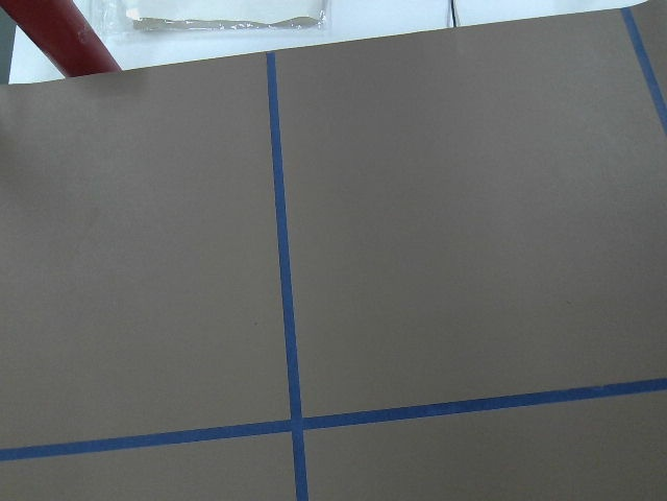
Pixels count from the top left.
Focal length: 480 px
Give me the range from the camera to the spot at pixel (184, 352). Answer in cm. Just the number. 45.5
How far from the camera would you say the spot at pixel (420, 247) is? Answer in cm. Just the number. 47.2
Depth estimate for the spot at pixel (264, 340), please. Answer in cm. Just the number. 45.4
